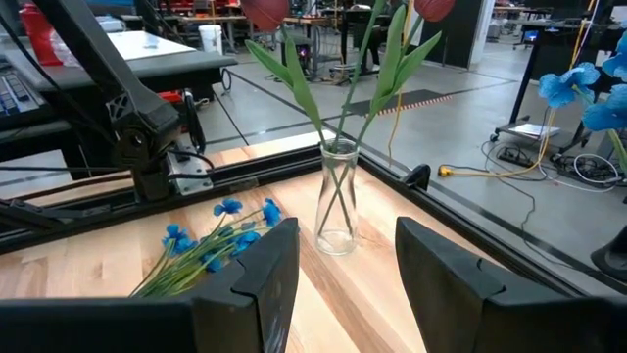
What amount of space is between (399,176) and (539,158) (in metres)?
2.644

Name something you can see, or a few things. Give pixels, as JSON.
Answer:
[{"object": "clear vase", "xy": [338, 201]}]

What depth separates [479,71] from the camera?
219.11 inches

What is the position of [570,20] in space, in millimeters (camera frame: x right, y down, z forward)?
(1855, -1151, 2310)

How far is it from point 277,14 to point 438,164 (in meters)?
2.553

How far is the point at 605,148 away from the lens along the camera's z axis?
248.7 cm

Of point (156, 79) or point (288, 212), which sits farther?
point (156, 79)

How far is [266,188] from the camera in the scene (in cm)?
57.1

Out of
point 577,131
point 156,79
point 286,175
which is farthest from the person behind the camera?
point 577,131

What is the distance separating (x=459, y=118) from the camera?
360.8 cm

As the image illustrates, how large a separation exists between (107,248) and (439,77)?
5664 millimetres

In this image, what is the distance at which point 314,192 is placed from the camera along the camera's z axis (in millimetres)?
556

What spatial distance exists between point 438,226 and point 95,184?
1.935ft

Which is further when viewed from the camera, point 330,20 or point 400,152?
point 330,20

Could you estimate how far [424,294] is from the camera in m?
0.091

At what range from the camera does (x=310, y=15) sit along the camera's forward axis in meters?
5.192

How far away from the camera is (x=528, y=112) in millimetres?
3279

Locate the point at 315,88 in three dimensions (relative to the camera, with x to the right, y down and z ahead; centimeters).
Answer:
(-3.3, -132.9, 479.6)
